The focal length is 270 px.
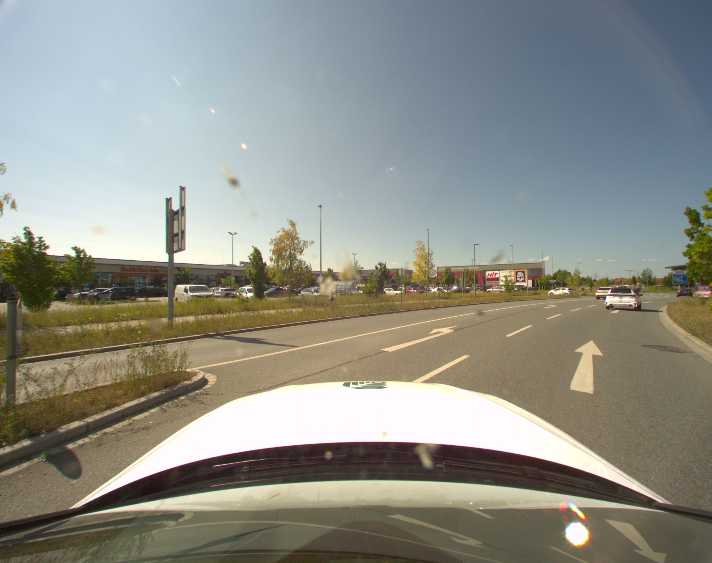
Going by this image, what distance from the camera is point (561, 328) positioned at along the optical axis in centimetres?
914

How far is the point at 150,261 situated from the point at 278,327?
52.8m

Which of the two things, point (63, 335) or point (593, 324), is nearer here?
point (63, 335)

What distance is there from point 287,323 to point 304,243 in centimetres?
1096

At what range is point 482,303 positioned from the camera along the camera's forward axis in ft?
76.2

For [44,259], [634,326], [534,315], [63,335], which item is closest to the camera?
[63,335]

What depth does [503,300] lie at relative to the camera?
1086 inches

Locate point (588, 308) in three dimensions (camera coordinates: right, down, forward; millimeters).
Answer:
(14441, 1808, 16898)

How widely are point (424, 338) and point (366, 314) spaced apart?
22.5 feet

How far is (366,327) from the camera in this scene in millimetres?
9660

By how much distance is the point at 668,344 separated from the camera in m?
6.77

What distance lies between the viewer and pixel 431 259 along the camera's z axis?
31722 millimetres

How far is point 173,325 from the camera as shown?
8.94 meters

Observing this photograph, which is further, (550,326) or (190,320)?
(190,320)

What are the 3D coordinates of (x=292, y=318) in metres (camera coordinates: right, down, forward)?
(-2.94, 1.63, 11.45)

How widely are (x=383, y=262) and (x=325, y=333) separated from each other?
2769 centimetres

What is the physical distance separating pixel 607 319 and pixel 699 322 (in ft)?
10.8

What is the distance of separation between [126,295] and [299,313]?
30.2 meters

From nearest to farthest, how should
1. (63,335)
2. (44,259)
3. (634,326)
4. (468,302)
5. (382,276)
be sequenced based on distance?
(63,335) < (634,326) < (44,259) < (468,302) < (382,276)

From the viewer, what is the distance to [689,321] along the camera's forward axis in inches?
333

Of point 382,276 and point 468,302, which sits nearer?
point 468,302

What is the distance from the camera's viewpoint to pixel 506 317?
12.2 meters

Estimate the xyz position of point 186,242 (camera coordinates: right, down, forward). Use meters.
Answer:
(-5.77, -1.21, 8.80)
